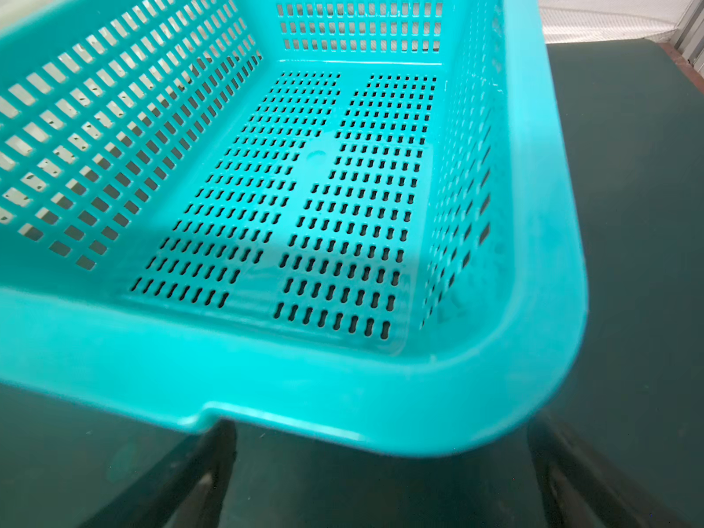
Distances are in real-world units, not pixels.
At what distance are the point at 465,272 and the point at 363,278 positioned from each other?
3.78 inches

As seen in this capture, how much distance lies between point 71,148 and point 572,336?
0.837ft

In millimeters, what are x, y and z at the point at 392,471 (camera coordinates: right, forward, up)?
(18, 131, -85)

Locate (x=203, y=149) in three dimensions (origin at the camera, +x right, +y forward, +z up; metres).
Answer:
(-0.124, 0.261, 0.091)

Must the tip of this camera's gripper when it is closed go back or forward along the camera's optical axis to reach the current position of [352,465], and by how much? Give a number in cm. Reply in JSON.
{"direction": "forward", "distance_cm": 4.0}

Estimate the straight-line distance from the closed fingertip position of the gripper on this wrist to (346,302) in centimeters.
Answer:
8.3

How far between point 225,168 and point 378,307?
0.176m

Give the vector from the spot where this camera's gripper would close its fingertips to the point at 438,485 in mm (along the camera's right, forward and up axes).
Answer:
(29, 30, -40)

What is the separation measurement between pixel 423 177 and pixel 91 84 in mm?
218

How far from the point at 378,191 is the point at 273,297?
10.1 cm

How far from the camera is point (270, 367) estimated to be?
0.055 metres

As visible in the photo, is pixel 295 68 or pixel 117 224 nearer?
pixel 117 224

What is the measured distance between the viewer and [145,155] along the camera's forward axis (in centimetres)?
22.4

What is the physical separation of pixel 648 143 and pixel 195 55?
0.369 meters

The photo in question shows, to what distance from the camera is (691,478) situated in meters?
0.111

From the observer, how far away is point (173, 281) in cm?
20.0

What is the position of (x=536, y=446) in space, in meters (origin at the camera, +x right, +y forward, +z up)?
(0.050, 0.077, -0.046)

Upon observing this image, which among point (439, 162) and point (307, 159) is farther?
point (307, 159)

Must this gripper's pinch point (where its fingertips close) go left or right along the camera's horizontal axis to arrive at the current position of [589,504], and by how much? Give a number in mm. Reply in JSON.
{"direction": "right", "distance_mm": 42}

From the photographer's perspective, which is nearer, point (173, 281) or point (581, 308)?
point (581, 308)

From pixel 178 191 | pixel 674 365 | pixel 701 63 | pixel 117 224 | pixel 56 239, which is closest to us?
pixel 674 365

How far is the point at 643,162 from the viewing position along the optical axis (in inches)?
7.82

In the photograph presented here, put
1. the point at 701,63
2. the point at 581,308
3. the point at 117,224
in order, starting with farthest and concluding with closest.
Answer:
the point at 701,63 > the point at 117,224 > the point at 581,308

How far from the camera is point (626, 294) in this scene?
153 millimetres

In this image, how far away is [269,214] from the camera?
8.62 inches

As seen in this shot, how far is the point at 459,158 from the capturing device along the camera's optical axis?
0.476 feet

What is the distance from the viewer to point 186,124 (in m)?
0.249
